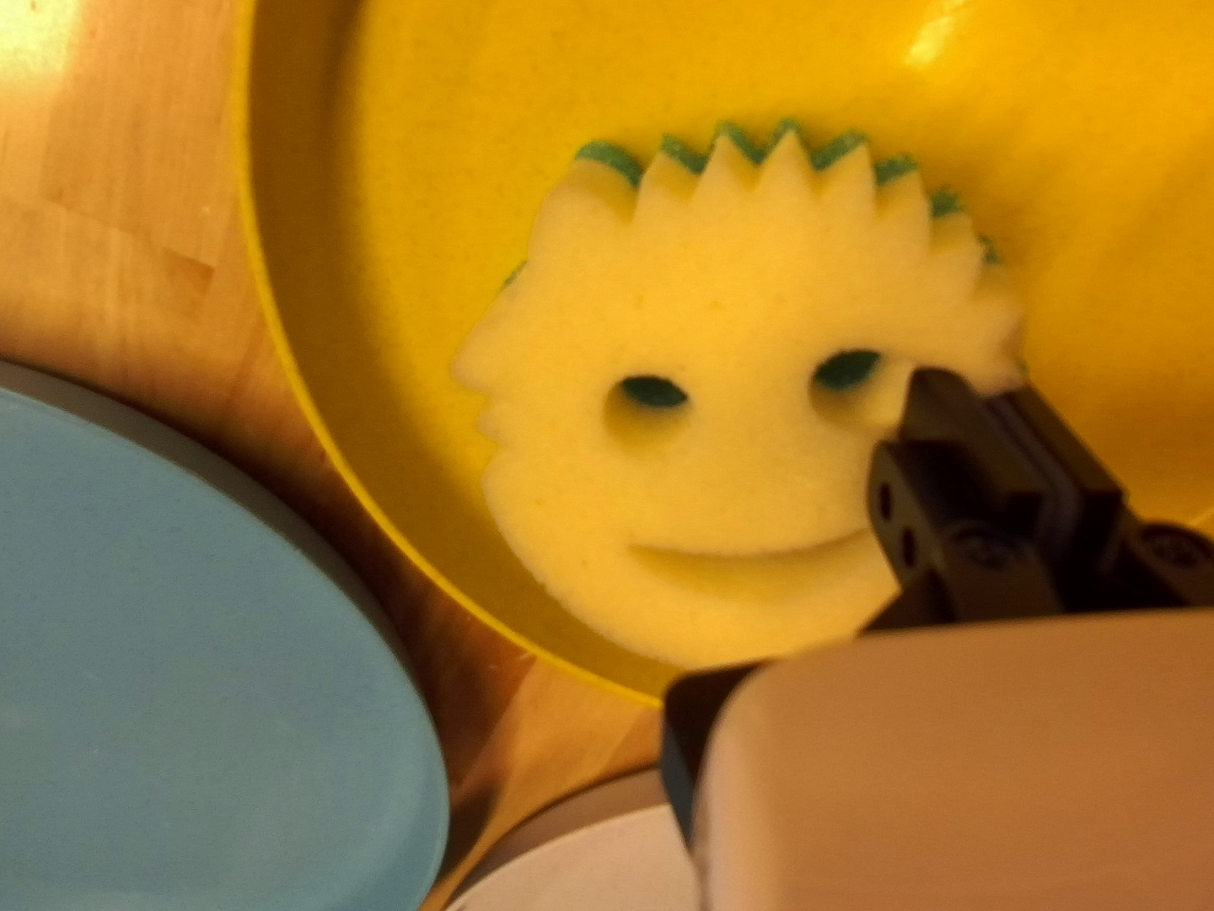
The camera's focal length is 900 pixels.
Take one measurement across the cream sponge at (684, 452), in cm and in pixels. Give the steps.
True span ~ 10.1 cm
Edges: (584, 622), (868, 145)
Span in the image = sqrt((868 - 584)**2 + (622 - 145)**2) = 555 px
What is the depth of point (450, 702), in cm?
25.4
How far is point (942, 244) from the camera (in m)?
0.142
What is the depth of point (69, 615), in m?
0.234
